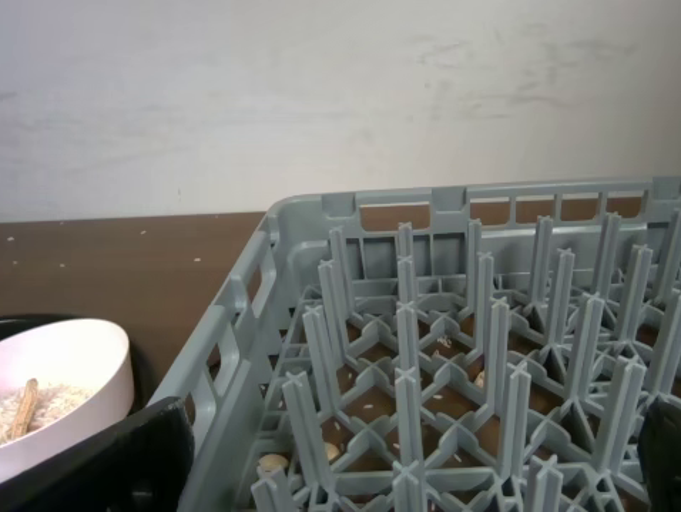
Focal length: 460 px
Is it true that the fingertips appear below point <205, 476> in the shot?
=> No
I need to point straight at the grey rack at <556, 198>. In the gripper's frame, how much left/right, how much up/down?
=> Right: 126 millimeters / down: 52 millimeters
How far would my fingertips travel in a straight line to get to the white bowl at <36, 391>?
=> Around 340 millimeters
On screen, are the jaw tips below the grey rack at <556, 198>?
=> Yes
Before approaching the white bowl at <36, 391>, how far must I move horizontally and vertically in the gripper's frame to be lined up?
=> Left: 256 millimeters / down: 144 millimeters
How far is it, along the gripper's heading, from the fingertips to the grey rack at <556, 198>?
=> Around 316 millimeters
